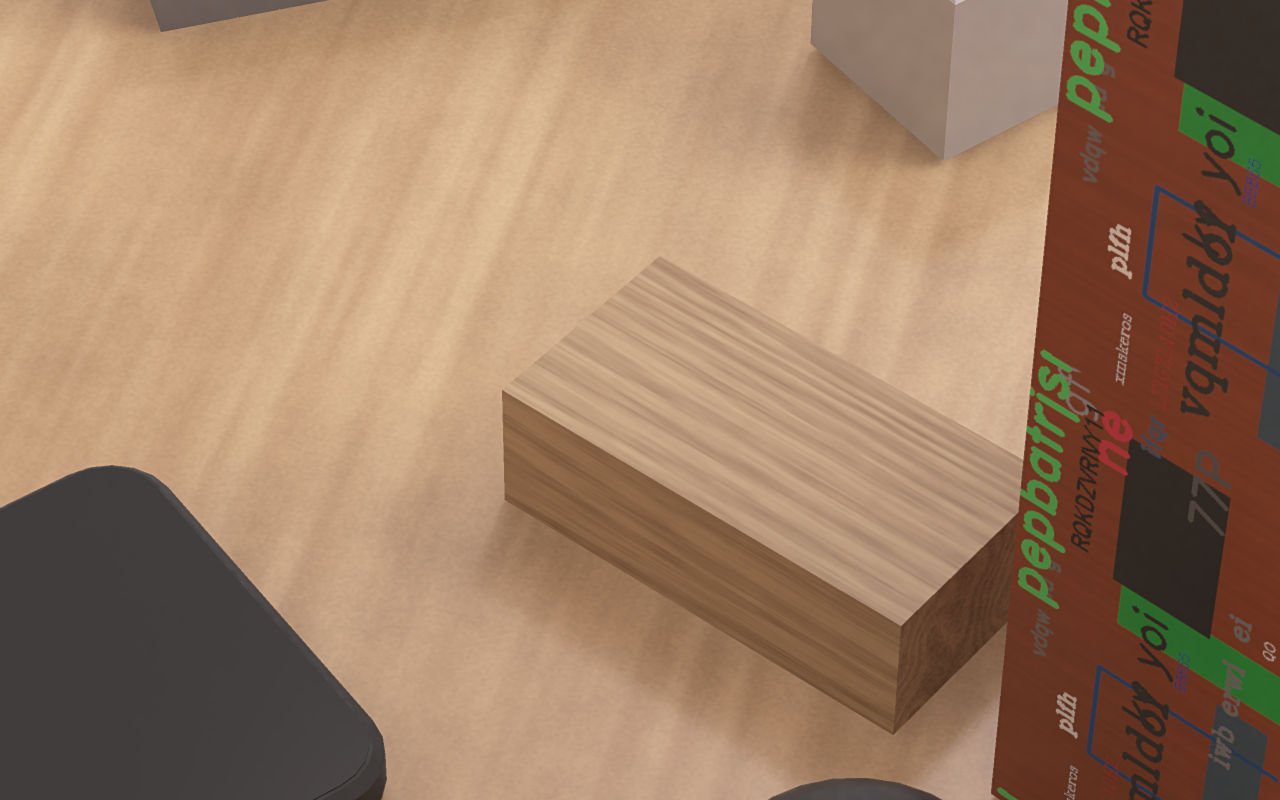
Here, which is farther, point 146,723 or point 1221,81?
point 146,723

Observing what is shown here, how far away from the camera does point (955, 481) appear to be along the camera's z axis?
0.577 metres

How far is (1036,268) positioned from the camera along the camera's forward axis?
0.637m

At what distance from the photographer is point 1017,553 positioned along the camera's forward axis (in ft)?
1.750

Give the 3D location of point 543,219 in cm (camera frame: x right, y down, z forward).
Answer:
(-1.4, -2.7, 64.4)

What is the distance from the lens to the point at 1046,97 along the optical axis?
657mm

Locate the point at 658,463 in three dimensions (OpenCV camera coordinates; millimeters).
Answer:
(2, 8, 579)

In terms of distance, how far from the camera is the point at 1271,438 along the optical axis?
48.8cm

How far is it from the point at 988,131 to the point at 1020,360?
4.6cm

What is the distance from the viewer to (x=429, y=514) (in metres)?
0.602

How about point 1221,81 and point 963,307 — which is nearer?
point 1221,81

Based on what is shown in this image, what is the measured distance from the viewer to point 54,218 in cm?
64.3

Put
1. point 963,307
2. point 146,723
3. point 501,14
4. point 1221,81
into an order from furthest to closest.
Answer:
point 501,14, point 963,307, point 146,723, point 1221,81

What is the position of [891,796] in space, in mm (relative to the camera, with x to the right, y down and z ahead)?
(30, 47, 515)

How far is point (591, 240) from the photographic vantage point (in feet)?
2.102

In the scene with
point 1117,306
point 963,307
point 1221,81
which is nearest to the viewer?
point 1221,81

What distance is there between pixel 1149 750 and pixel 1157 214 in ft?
0.279

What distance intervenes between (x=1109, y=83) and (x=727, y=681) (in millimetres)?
135

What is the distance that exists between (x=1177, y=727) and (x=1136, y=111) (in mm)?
92

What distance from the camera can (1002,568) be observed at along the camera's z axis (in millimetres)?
578

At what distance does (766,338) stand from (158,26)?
13.0 cm

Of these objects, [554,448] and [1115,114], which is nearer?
[1115,114]

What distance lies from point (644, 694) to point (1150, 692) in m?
0.079
